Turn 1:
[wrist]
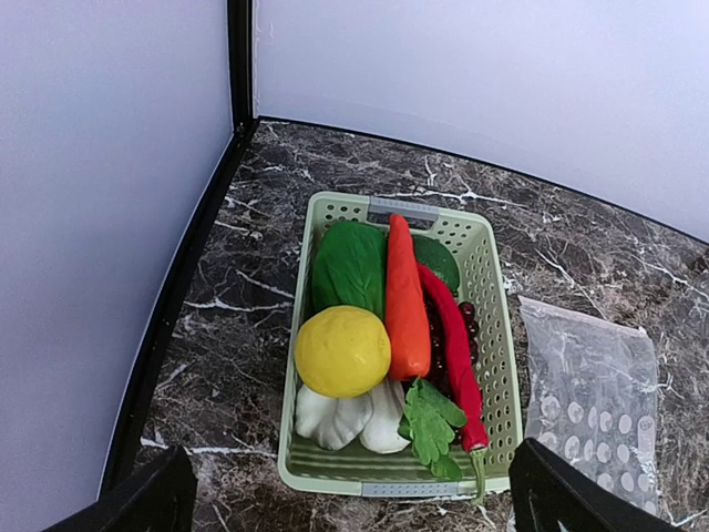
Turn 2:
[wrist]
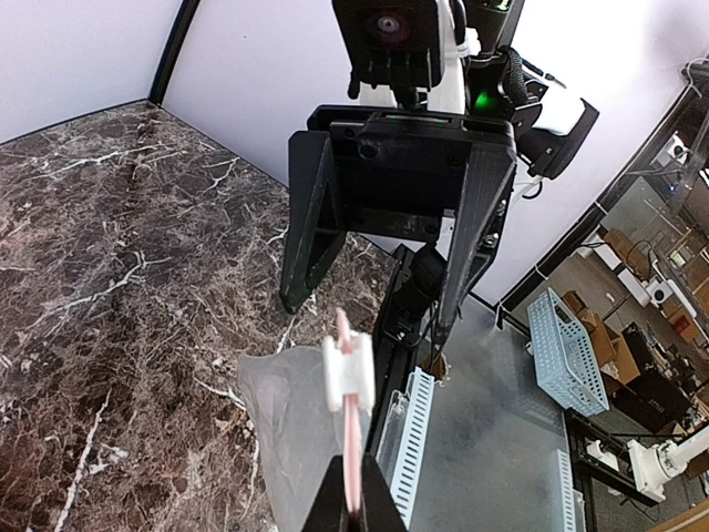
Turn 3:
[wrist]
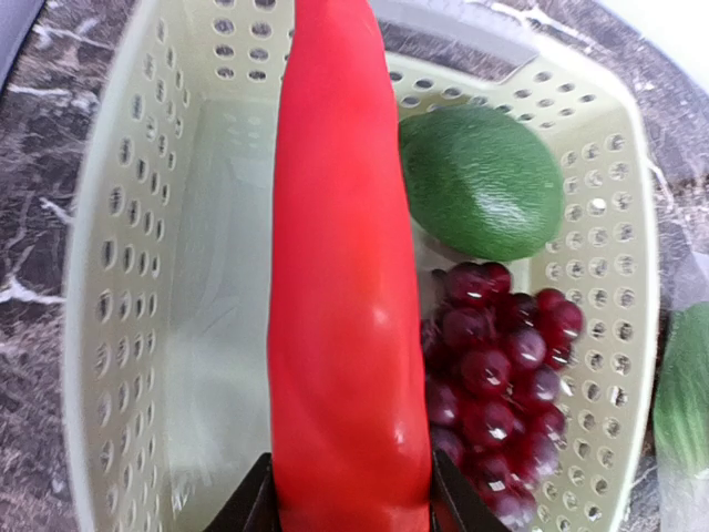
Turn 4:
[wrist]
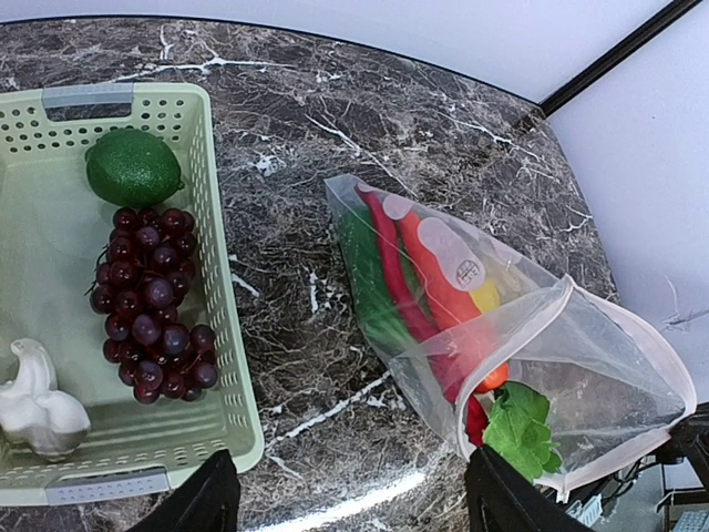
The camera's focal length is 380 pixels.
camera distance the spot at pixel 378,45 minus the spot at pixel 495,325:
35 centimeters
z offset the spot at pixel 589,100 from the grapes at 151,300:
51 centimeters
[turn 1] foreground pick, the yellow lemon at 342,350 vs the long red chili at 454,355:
the yellow lemon
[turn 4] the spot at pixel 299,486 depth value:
29 centimeters
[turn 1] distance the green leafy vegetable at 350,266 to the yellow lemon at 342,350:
12 centimeters
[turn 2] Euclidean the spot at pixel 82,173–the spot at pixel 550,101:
66 centimeters
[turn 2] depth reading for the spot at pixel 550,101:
32 centimeters
